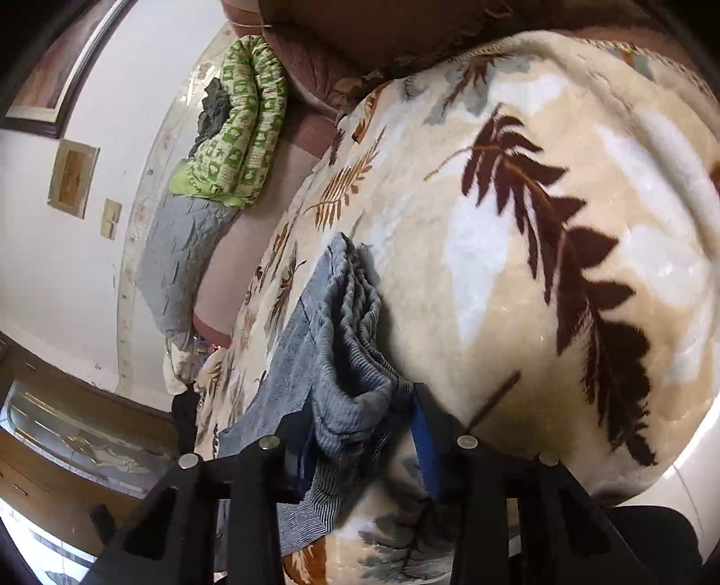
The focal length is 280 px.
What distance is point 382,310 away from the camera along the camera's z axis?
160 mm

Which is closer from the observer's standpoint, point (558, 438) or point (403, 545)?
point (558, 438)

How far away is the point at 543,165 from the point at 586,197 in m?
0.027

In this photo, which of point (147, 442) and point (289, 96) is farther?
point (147, 442)

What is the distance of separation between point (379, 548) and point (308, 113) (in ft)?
2.735

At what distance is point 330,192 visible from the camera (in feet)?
1.253

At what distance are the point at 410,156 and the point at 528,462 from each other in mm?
227

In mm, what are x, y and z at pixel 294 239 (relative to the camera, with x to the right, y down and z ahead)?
(-118, -130, 439)

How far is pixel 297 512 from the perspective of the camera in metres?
0.152

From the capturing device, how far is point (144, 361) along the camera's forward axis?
3.860ft

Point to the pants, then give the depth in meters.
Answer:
[351, 369], 0.120 meters

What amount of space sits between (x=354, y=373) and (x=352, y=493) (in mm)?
84

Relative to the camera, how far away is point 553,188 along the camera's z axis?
8.7 cm

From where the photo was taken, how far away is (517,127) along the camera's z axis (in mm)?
98

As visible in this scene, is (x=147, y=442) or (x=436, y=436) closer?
(x=436, y=436)

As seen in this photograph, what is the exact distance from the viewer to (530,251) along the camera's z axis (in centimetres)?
9.3

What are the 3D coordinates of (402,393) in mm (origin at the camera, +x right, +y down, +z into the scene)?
(16, 32, 111)

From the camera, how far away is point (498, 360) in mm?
96
